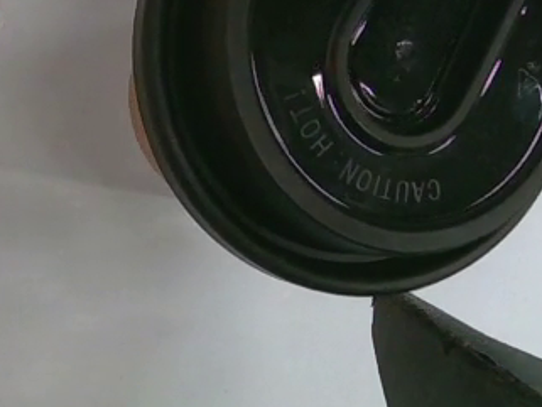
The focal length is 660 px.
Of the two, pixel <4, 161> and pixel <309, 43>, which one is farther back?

pixel <4, 161>

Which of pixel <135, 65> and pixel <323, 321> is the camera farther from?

pixel <323, 321>

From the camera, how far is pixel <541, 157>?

roughly 12.8 cm

